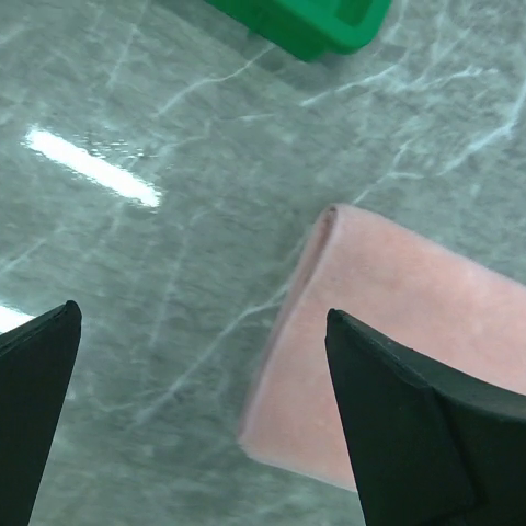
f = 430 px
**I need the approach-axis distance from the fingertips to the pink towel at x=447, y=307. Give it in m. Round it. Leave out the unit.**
0.10

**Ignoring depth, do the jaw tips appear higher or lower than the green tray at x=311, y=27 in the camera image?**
Lower

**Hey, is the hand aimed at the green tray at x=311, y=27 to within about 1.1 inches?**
No

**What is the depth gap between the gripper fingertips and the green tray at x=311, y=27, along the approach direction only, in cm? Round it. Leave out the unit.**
17

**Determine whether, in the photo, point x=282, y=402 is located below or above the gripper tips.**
Below

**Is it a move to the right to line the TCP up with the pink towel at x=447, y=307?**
Yes

